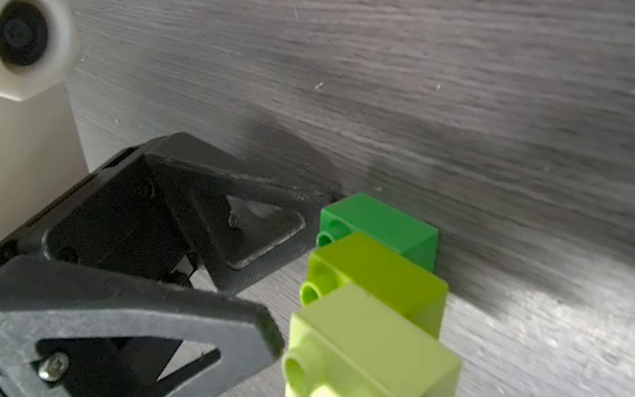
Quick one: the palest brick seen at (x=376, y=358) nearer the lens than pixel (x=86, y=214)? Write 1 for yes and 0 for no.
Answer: 1
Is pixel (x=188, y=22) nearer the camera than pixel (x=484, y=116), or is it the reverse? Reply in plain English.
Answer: Pixel (x=484, y=116).
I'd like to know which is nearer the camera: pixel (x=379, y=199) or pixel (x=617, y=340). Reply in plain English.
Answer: Should be pixel (x=617, y=340).
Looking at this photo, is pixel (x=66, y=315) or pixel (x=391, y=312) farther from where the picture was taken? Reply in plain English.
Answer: My answer is pixel (x=66, y=315).
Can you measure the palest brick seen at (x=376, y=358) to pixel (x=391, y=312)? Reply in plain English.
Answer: 0.5 inches
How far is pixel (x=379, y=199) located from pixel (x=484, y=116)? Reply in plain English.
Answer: My estimate is 1.8 inches.
